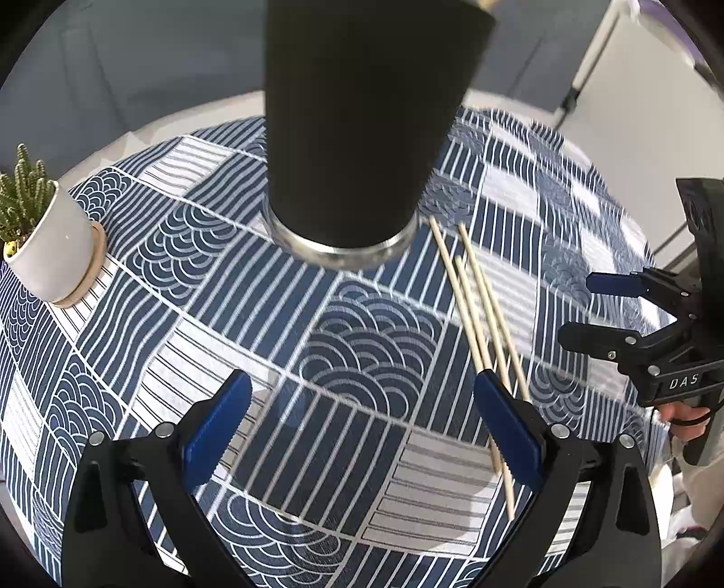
The surface at (469, 162) is at a depth of 27 cm.
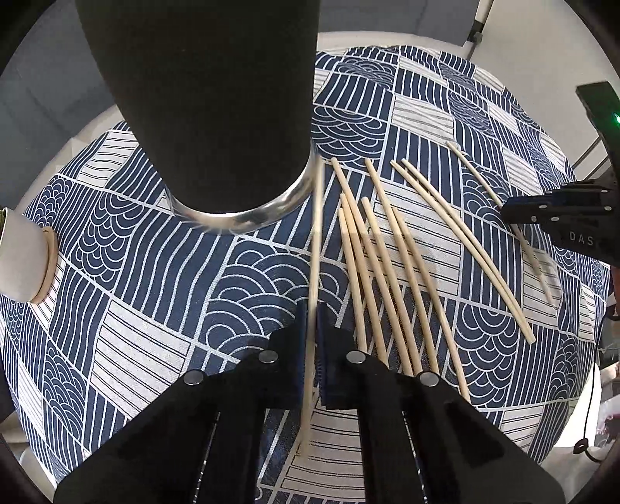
The surface at (322, 114) is at a depth of 19 cm.
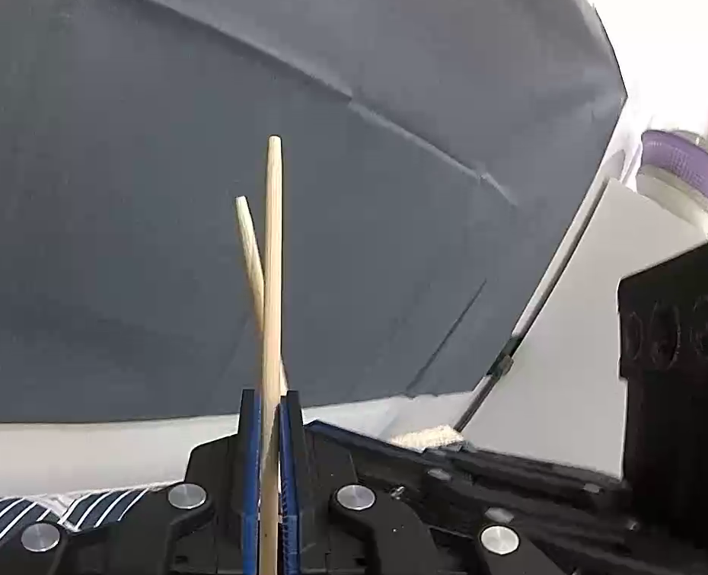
The surface at (250, 352) is at a depth of 40 cm.
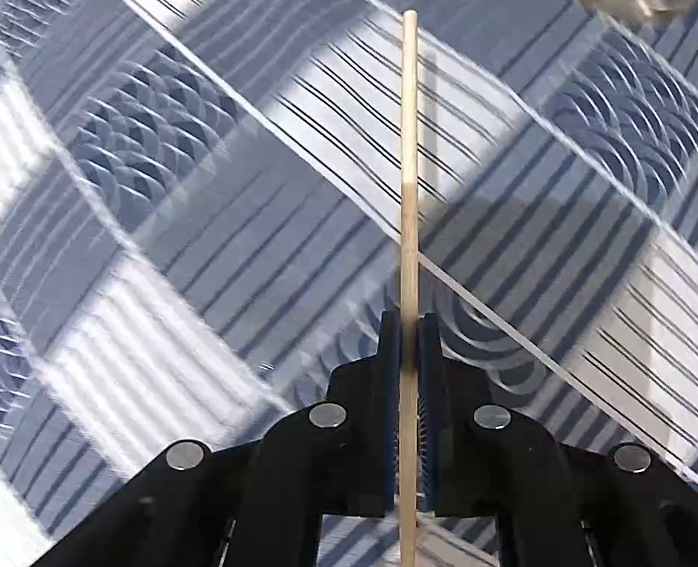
The surface at (465, 479) is at a depth of 7 cm.
